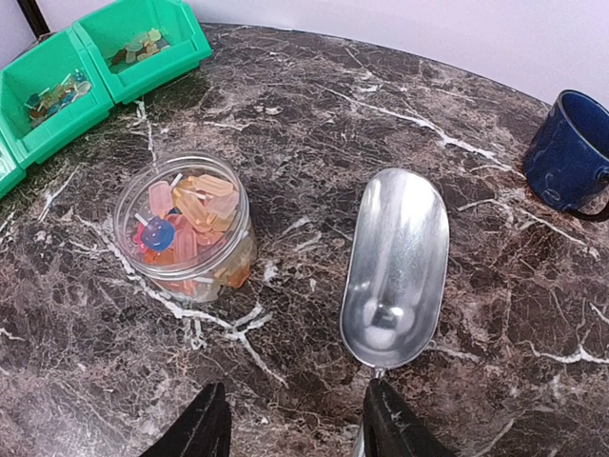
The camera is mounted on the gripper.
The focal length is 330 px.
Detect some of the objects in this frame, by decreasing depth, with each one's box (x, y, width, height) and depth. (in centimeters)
- green plastic bin: [72, 0, 140, 104]; 34.2 cm
- blue lollipop: [26, 93, 15, 16]; 32.1 cm
- green plastic bin: [0, 29, 113, 140]; 31.2 cm
- orange gummy candy: [226, 264, 24, 24]; 20.9 cm
- clear plastic jar: [113, 151, 144, 151]; 18.5 cm
- blue lollipop: [135, 213, 40, 39]; 18.3 cm
- metal scoop: [341, 169, 108, 207]; 17.3 cm
- orange gummy candy: [144, 249, 30, 17]; 17.3 cm

